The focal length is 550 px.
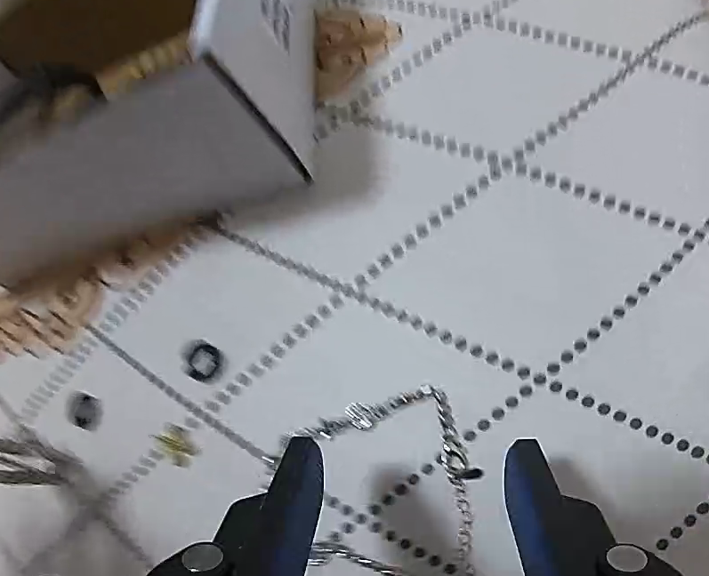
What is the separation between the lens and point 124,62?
0.254m

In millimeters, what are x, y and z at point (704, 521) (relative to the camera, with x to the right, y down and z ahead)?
(89, 60, 111)

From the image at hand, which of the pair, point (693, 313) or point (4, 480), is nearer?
point (693, 313)

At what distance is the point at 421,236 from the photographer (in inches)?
6.50

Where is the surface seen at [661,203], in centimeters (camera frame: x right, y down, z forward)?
(8.9, -2.6, 14.1)

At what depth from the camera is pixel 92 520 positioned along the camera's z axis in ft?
0.579

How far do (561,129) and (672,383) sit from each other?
85 mm

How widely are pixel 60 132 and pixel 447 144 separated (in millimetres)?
121

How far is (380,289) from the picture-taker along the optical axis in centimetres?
16.4

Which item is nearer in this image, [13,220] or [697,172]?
[697,172]

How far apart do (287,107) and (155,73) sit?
5.1cm

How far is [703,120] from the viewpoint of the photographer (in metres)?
0.143

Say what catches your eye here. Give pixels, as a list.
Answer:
- thin silver necklace (448, 466)

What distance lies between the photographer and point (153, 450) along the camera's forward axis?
0.575ft

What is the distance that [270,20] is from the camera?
0.163 metres

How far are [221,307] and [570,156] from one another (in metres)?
0.123

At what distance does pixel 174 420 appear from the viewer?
17.6 cm

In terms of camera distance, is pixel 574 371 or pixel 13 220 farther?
pixel 13 220
